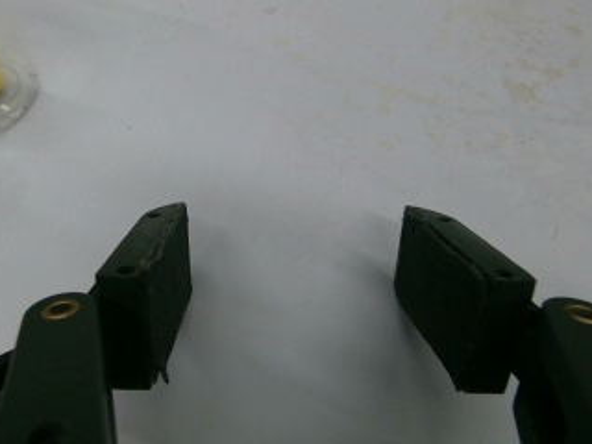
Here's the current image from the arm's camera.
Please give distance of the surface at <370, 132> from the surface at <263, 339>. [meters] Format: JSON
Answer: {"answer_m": 0.077}
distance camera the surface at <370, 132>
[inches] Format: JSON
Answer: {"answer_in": 5.4}
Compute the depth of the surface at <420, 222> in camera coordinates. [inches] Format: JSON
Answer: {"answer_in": 3.5}
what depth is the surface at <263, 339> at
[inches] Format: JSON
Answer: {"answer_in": 3.9}
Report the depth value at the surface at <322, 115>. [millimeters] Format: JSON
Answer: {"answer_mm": 139}
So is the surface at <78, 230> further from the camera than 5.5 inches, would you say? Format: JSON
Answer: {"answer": false}
